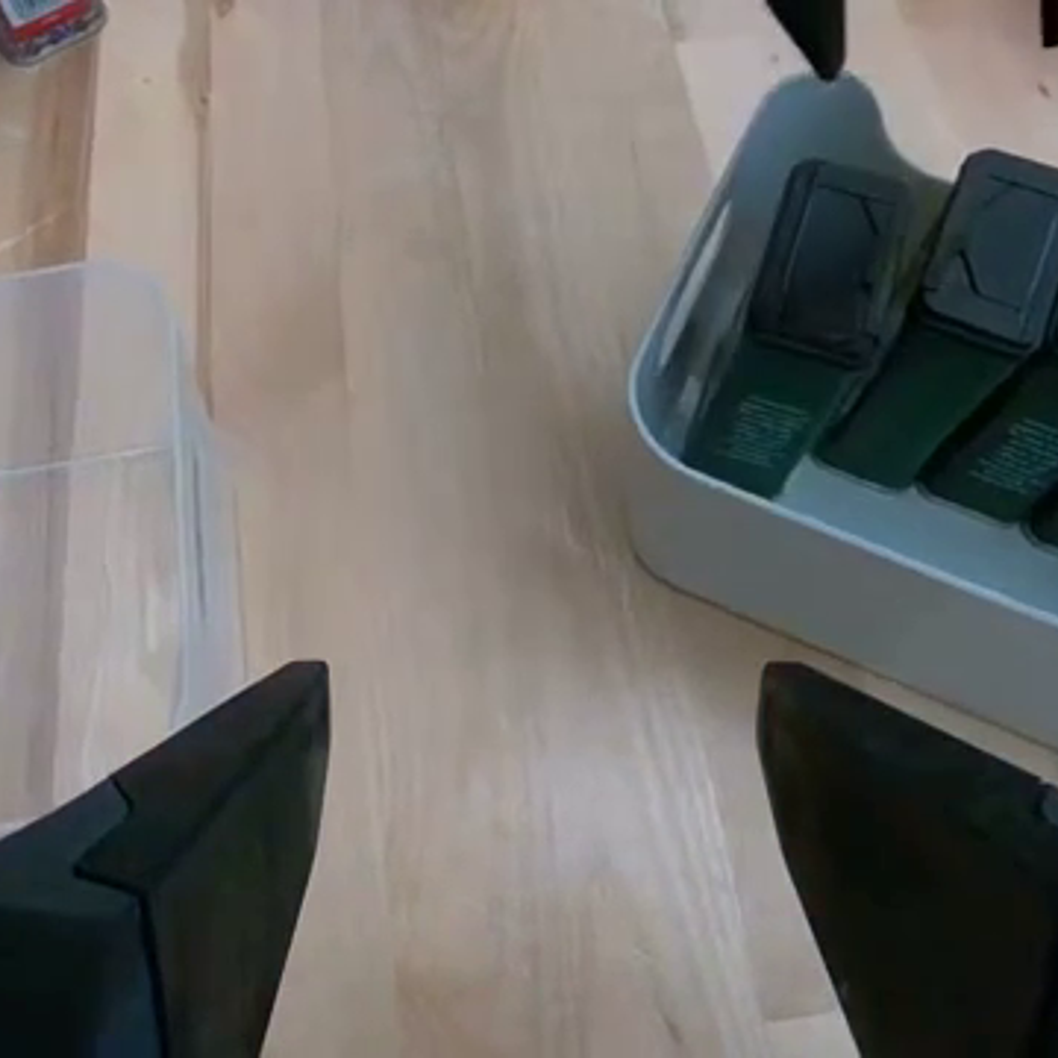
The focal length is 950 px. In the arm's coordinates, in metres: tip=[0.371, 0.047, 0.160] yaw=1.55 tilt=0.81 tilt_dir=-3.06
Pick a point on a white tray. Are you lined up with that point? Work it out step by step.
White tray: at (871, 571)
Spot straight below the gripper: (559, 863)
Gap right in the picture ≈ 0.072 m
Gap up in the picture ≈ 0.054 m
Picture right, in the arm's axes = (cos(yaw), sin(yaw)) = (cos(1.55), sin(1.55)) = (0.021, 1.000)
Picture up, in the arm's axes = (-sin(yaw), cos(yaw)) = (-1.000, 0.021)
Move = gap right × picture right + gap up × picture up = 0.072 × (0.021, 1.000) + 0.054 × (-1.000, 0.021) = (-0.052, 0.073) m
Target = tip + move = (0.371, 0.047) + (-0.052, 0.073) = (0.319, 0.120) m
Length of the move = √((-0.052)² + 0.073²) = 0.090 m
Lined up (within 0.02 m)? 0.090 ≥ 0.02, so no
